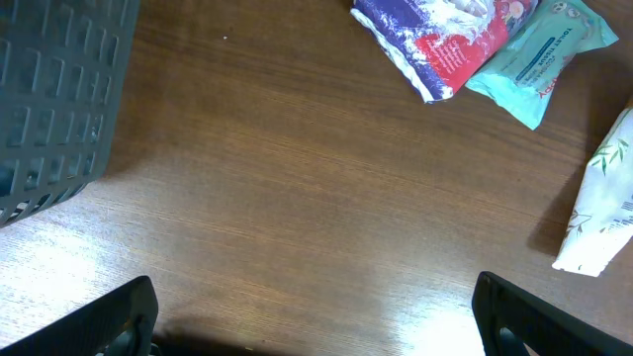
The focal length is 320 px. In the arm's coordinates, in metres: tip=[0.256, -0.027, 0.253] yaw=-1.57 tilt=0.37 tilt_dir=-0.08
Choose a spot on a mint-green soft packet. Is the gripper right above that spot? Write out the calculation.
Mint-green soft packet: pixel (566, 30)
Going straight down, the gripper lands at: (309, 189)
Gap right in the picture ≈ 0.246 m
Gap up in the picture ≈ 0.161 m
Picture right, in the arm's axes = (cos(yaw), sin(yaw)) = (cos(-1.57), sin(-1.57)) = (0.001, -1.000)
Picture up, in the arm's axes = (-sin(yaw), cos(yaw)) = (1.000, 0.001)
Move = gap right × picture right + gap up × picture up = 0.246 × (0.001, -1.000) + 0.161 × (1.000, 0.001) = (0.161, -0.246) m
Goal = tip + move = (0.256, -0.027) + (0.161, -0.246) = (0.417, -0.273) m
Length of the move = √(0.161² + (-0.246)²) = 0.294 m
Lined up (within 0.02 m)? 0.294 ≥ 0.02, so no
